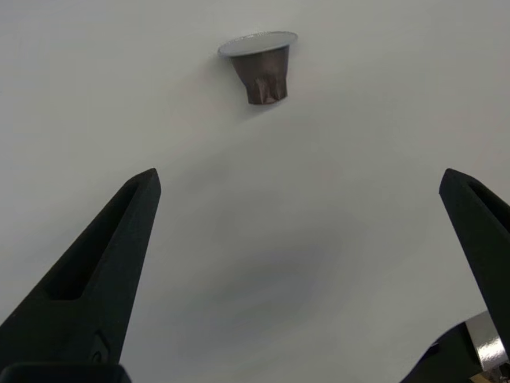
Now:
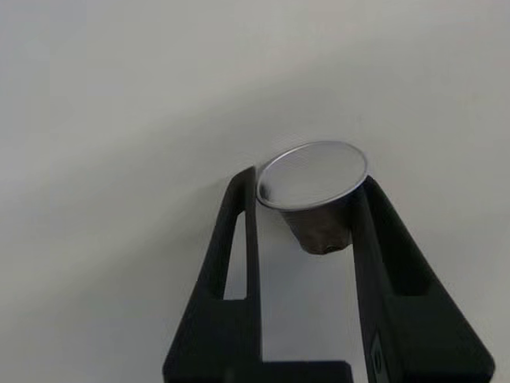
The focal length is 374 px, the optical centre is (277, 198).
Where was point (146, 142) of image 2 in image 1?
[132, 30]
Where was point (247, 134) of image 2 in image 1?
[208, 22]
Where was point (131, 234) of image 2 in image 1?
[124, 105]
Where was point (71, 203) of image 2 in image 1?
[77, 82]
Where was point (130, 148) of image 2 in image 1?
[120, 36]
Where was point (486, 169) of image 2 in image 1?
[387, 46]
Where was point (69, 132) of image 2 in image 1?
[73, 24]
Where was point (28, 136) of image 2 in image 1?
[41, 28]
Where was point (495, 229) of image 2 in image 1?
[399, 94]
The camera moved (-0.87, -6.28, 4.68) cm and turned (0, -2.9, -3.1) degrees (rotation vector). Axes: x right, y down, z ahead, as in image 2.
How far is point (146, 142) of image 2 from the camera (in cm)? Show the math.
Match in image 1: (132, 30)
Lens distortion: small
Without the rotation = (132, 30) rotated by (0, 2.9, 3.1) degrees = (162, 26)
Parallax in y = 26 - 142 = -116 px
Pixels from centre = 26 - 198 = -172 px
Depth = (focal length * move down - pixels from centre * move ahead) / parallax = (374 * (-6.28) - (-172) * 4.68) / (-116) = (-2348.72 - (-804.96)) / (-116) = -1543.76 / (-116) = 13.3 cm
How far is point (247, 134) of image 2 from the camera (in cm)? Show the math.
Match in image 1: (208, 22)
Lens distortion: small
Without the rotation = (208, 22) rotated by (0, 2.9, 3.1) degrees = (237, 20)
Parallax in y = 20 - 134 = -114 px
Pixels from centre = 20 - 198 = -178 px
Depth = (focal length * move down - pixels from centre * move ahead) / parallax = (374 * (-6.28) - (-178) * 4.68) / (-114) = (-2348.72 - (-833.04)) / (-114) = -1515.68 / (-114) = 13.3 cm
